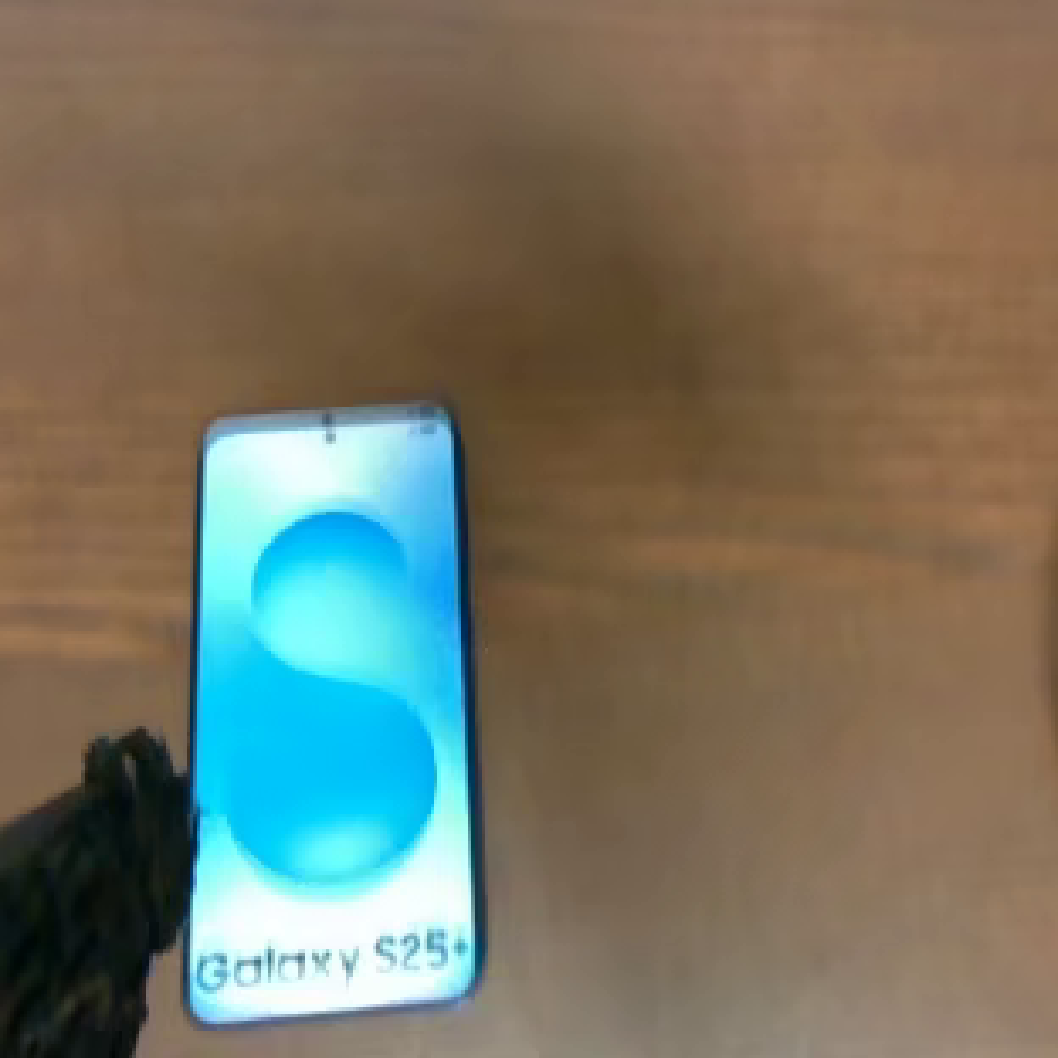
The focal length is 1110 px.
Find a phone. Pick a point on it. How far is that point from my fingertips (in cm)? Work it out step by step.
Where the fingertips would meet: pixel (649, 838), depth ≈ 9.5 cm
Phone: pixel (337, 890), depth ≈ 27.8 cm
Ahead = object depth − fingertip depth = 27.8 − 9.5 = 18.3 cm
Right of the fingertips ≈ -8.1 cm
Down from the fingertips ≈ 7.8 cm
Straight-line distance = √(ahead² + right² + down²) = √(18.3² + (-8.1)² + 7.8²) = 21.5 cm
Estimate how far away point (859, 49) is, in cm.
37.8
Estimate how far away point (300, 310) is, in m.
0.337
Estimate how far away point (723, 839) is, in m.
0.295
